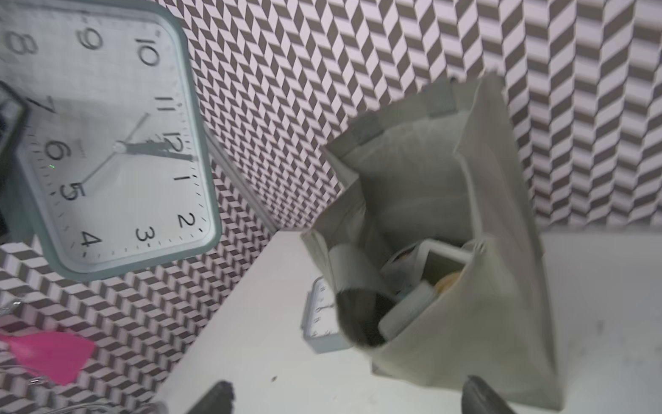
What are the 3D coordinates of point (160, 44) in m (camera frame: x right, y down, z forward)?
(-0.116, -0.102, 0.200)

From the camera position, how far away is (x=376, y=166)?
42.1 centimetres

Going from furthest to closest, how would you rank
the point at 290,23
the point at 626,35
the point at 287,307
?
the point at 287,307 → the point at 290,23 → the point at 626,35

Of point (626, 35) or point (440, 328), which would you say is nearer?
point (440, 328)

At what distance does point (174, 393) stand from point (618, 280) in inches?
32.05

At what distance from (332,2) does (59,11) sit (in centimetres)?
36.1

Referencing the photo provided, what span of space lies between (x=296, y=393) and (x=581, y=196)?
56.0 centimetres

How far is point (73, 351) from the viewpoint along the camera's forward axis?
526 mm

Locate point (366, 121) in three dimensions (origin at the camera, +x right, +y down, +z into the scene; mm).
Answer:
(47, -102, 386)

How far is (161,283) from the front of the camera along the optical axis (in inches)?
26.98

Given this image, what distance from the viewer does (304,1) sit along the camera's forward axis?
0.463 meters

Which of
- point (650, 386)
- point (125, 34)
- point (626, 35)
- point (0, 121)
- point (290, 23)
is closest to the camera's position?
point (0, 121)

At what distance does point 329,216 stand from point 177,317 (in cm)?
62.5

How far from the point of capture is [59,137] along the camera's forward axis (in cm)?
17.8

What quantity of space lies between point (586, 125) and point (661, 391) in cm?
31.2

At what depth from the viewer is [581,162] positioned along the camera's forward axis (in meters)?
0.443

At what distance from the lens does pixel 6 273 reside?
478 mm

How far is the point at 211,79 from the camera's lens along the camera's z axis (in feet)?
2.187

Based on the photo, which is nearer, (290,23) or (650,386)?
(650,386)

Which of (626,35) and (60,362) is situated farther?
(60,362)

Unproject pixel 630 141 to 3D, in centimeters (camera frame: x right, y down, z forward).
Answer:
(40.7, -8.2, 40.2)

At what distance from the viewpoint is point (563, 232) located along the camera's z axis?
0.484 meters

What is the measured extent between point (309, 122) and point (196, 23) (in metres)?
0.282
